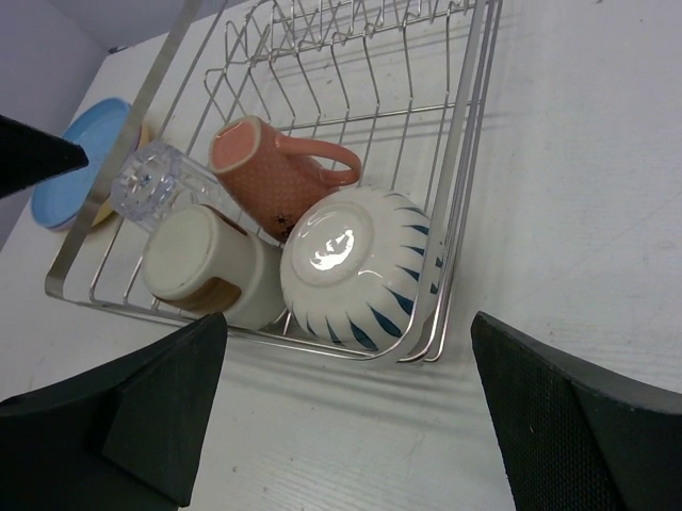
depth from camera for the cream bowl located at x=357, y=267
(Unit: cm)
Roughly 23.2 cm.
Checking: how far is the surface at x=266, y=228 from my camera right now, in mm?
Somewhere near 312 mm.
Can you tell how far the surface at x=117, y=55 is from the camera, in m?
Roughly 0.771 m.
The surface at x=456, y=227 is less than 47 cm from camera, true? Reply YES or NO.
YES
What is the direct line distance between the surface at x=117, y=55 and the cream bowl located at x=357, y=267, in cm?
approx 79.4 cm
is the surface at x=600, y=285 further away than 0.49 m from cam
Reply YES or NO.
NO
